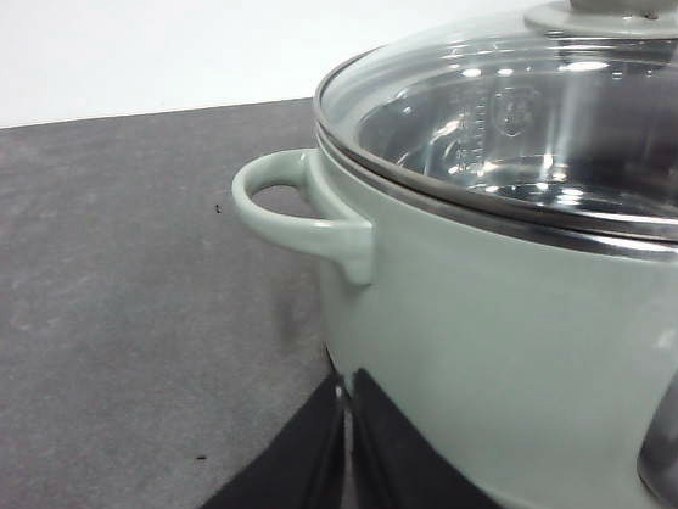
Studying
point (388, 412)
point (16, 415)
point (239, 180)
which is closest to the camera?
point (388, 412)

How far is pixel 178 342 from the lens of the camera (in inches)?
12.91

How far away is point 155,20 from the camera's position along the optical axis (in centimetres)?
64.7

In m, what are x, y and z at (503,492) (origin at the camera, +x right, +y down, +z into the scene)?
(0.056, 0.081, 0.188)

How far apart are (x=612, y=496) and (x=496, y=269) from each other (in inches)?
3.24

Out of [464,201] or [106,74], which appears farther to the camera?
[106,74]

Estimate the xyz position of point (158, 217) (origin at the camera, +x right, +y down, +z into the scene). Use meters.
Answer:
(-0.149, -0.031, 0.464)

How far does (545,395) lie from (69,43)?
2.200 feet

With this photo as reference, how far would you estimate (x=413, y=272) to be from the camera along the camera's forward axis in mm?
172

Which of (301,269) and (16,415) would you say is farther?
(301,269)

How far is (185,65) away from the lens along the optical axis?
0.678 meters

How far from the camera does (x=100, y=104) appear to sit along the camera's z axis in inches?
26.95

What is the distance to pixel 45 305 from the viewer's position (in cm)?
36.8

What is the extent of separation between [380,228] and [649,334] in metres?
0.081

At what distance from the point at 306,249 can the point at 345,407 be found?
83 mm

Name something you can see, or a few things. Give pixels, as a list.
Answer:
- side handle (297, 211)

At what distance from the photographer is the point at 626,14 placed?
0.191 meters

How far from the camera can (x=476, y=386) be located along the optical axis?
0.566 feet
